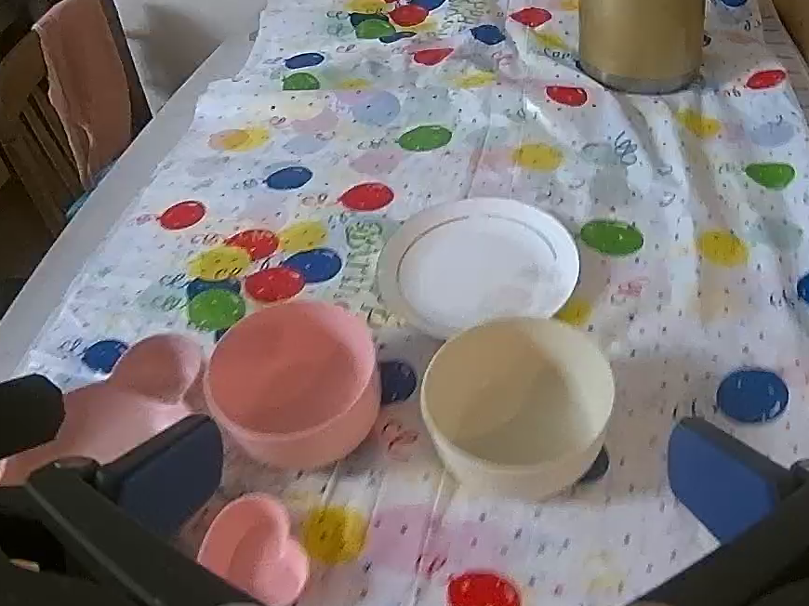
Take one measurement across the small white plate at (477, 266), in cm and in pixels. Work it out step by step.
Actual size ≈ 16.3 cm
Edges: (377, 284), (576, 244)
Size in the image = √((576 - 377)² + (284 - 244)²) = 203 px
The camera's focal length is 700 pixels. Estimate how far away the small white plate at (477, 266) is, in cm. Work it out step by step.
Distance = focal length × actual size / size in the image = 700 × 16.3 / 203 = 56.2 cm
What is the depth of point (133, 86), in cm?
127.4
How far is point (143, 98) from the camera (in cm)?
133.5
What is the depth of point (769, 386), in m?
0.441
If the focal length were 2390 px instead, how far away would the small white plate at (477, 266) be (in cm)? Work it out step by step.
Distance = focal length × actual size / size in the image = 2390 × 16.3 / 203 = 191.9 cm
